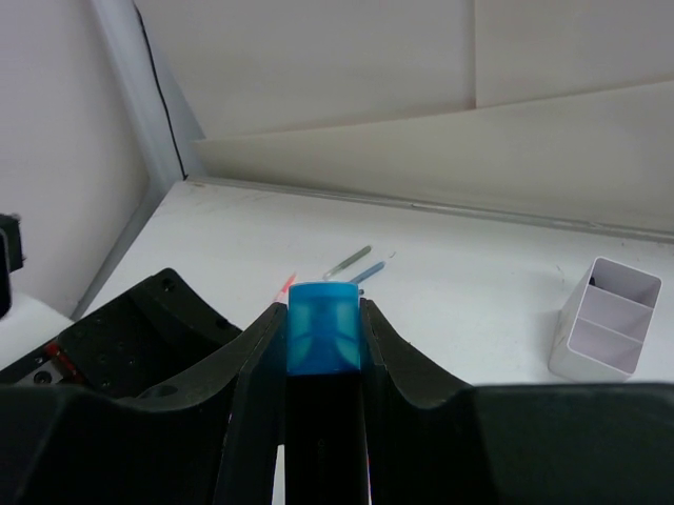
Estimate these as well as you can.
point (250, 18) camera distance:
725 millimeters
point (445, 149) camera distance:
843 millimeters
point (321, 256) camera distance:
810 millimeters
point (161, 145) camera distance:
1052 millimeters
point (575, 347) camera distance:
646 millimeters
